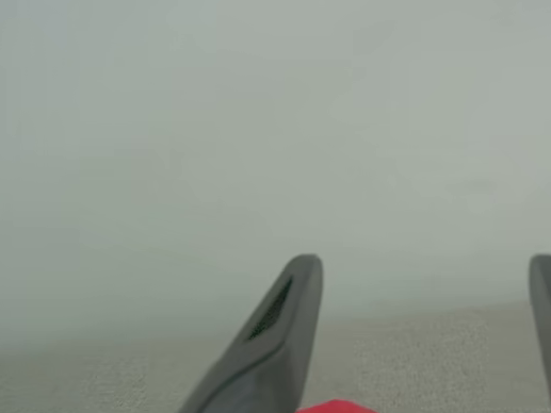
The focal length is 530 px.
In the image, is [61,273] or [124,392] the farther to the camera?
[61,273]

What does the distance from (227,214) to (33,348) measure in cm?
34.4

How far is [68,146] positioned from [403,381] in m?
0.460

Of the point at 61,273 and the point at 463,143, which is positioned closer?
the point at 463,143

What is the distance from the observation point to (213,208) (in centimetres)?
65.2

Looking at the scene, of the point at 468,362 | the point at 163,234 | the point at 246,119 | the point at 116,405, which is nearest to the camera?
the point at 468,362

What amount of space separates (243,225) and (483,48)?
1.119ft

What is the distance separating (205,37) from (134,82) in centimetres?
9.2

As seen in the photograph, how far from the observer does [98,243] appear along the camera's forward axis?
0.699 meters

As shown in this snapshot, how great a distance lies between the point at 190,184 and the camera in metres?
0.646

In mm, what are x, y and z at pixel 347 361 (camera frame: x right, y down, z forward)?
(60, 131, 437)

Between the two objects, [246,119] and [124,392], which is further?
[246,119]

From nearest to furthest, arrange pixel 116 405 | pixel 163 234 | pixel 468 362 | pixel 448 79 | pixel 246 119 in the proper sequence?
pixel 468 362 → pixel 116 405 → pixel 448 79 → pixel 246 119 → pixel 163 234

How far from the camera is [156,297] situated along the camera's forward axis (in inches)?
28.23

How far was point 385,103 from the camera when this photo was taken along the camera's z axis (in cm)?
56.6

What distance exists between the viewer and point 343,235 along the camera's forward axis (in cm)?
63.5

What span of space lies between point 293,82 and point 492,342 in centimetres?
33.9

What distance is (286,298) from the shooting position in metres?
0.097

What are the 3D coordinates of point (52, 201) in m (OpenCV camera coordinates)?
(-0.248, -0.004, 0.688)

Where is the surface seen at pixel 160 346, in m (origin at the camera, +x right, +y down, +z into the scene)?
(-0.106, 0.134, 0.534)

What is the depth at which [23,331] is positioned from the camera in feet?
2.543

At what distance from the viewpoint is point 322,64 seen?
1.852ft

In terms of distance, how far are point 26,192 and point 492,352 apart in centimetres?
55.5
